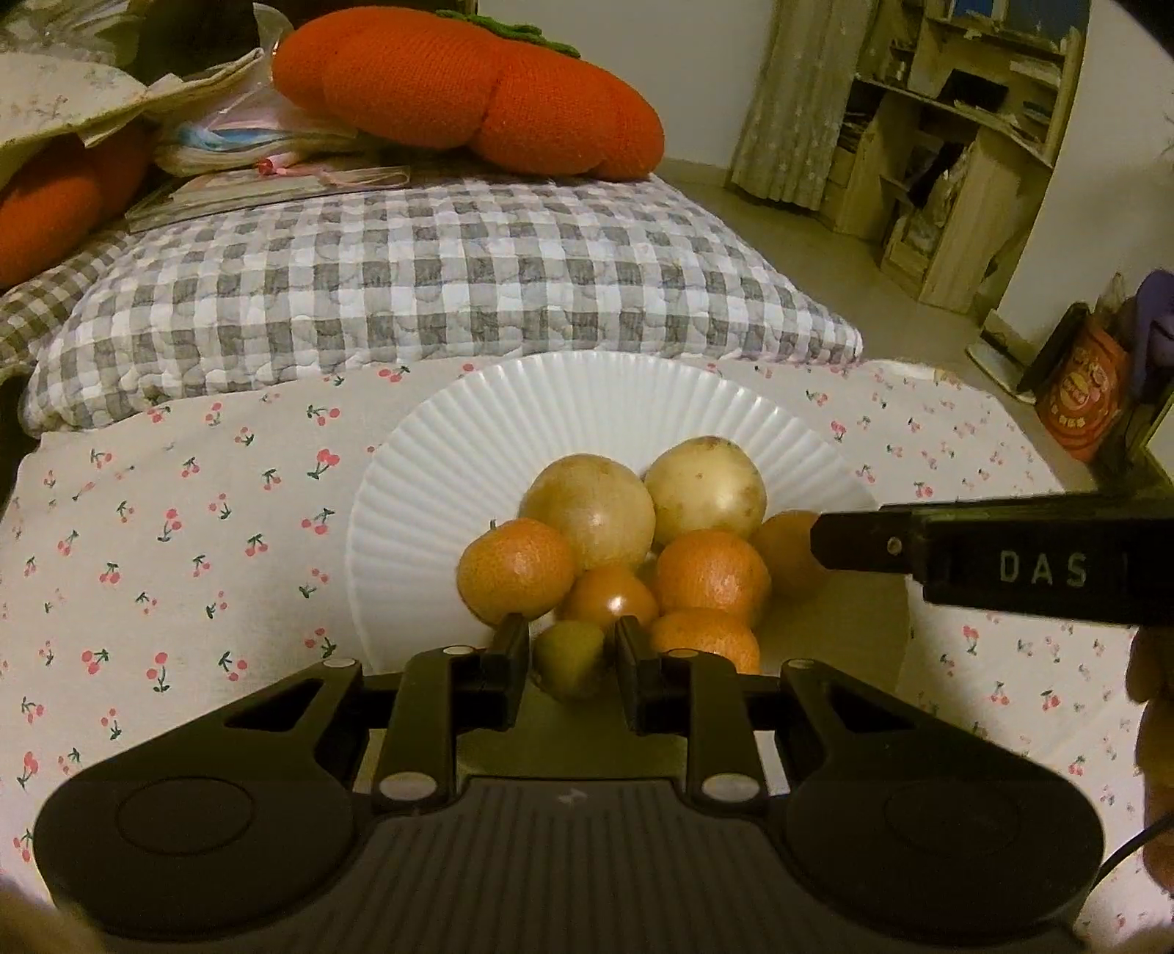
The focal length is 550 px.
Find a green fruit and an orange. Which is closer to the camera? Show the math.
Green fruit: pixel (572, 650), depth ≈ 13.9 cm
Orange: pixel (519, 568), depth ≈ 16.7 cm
Depths: 13.9 < 16.7
Answer: green fruit
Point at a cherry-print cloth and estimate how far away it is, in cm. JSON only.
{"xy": [173, 548], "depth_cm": 20.9}
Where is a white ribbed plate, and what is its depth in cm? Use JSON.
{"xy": [458, 465], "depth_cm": 21.8}
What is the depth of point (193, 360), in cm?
25.9
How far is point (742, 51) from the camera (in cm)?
157.7
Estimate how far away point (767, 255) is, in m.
1.564
